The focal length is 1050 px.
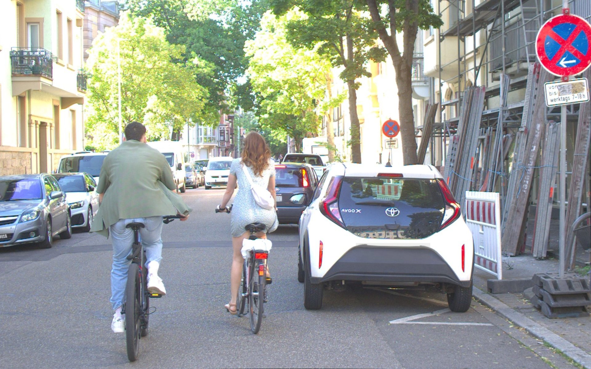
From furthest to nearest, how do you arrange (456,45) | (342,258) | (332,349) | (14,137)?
(14,137) → (456,45) → (342,258) → (332,349)

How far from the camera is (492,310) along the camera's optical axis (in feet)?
37.2

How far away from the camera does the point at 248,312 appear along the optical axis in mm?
10326

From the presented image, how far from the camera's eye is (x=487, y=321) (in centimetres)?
1060

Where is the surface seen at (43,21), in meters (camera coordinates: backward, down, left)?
(-38.33, -5.76, 9.09)

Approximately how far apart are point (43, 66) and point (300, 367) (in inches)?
1222

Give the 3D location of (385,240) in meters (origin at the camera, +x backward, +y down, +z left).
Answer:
(-10.32, 0.58, -0.90)

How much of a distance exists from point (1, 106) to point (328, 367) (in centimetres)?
2821

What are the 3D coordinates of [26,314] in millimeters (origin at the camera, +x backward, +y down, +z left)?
(-11267, 1421, 2848)

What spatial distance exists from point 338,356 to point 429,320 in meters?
2.22

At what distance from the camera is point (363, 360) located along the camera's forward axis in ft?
27.6

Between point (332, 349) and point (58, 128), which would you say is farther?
point (58, 128)

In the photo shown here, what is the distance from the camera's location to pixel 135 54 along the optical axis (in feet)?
225

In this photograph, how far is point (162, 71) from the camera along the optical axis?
67450mm

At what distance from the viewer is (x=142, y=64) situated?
66.8 m

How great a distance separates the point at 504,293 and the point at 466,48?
21.9m

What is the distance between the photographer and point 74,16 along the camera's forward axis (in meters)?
40.8

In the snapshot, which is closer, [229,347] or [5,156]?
[229,347]

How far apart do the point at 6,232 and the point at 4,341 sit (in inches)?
391

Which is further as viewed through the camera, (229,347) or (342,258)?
(342,258)

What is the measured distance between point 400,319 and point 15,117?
27.1 m

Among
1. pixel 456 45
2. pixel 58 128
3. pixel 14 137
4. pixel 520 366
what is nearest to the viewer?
pixel 520 366

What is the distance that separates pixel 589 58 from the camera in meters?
9.94
